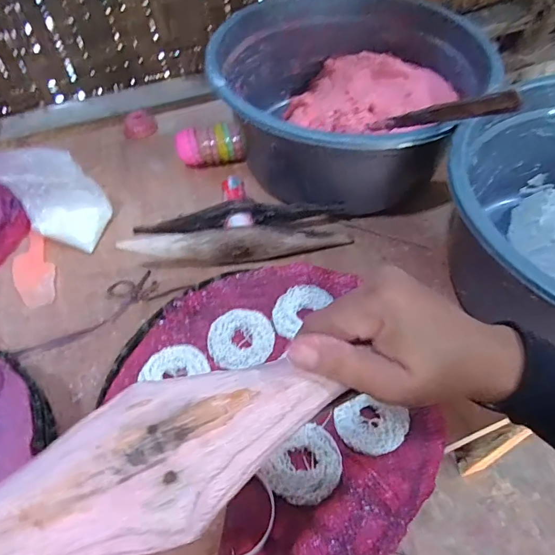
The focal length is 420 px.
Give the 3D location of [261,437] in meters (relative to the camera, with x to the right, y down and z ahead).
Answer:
(-0.007, 0.074, 0.195)

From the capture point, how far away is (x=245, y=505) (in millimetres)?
416

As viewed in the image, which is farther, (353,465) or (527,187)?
(527,187)

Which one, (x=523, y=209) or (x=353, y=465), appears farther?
(x=523, y=209)

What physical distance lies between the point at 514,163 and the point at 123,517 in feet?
2.23

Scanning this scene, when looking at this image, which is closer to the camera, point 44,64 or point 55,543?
point 55,543

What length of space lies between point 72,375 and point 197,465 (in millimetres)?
390

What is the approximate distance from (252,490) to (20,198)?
520 mm

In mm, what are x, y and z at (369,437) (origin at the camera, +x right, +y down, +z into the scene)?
(97, 168, 440)

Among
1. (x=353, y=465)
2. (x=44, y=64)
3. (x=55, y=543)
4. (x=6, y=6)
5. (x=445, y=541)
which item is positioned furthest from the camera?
(x=445, y=541)

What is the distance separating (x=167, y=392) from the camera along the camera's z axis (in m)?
0.20

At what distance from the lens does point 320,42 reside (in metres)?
0.78

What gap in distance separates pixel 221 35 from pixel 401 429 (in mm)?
596

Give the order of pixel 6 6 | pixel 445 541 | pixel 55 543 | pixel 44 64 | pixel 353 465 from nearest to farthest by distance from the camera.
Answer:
pixel 55 543 → pixel 353 465 → pixel 6 6 → pixel 44 64 → pixel 445 541

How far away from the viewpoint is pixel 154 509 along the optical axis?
17.1cm

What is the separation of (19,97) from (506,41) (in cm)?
125.8

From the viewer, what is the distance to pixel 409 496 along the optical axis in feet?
1.33

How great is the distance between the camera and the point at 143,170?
2.417ft

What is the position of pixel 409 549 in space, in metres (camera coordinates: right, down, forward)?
(0.369, 0.763, 1.168)

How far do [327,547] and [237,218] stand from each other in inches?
15.72

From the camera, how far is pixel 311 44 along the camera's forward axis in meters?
0.78

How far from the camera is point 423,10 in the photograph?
0.72 metres

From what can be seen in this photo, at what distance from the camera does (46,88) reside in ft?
3.01
